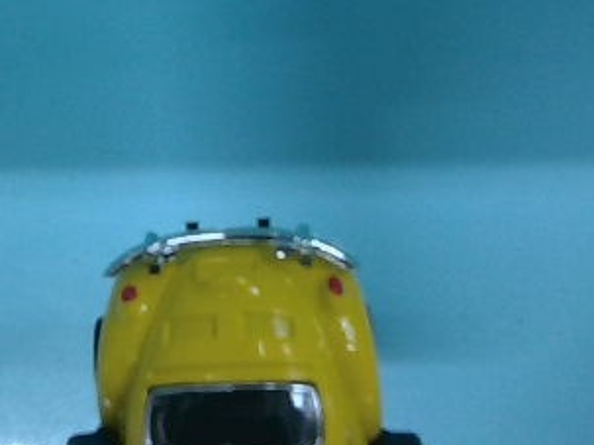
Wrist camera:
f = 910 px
Input: How far into the scene is the surface at (465, 163), counting from the camera in cm?
Output: 21.1 centimetres
Input: When you look at this photo, can you tell me which of the two, the surface at (124, 314) or the surface at (100, 77), is positioned farther away from the camera that took it?
Output: the surface at (100, 77)
Input: Does the surface at (49, 6) fall at a range of less than 40 centimetres from the camera? Answer yes or no.
Output: yes
Input: Of the surface at (238, 124) and the surface at (148, 316), which sits deeper in the scene?
Output: the surface at (238, 124)
Input: What's the camera depth reading for the surface at (289, 226) in cm?
Output: 21.9 centimetres
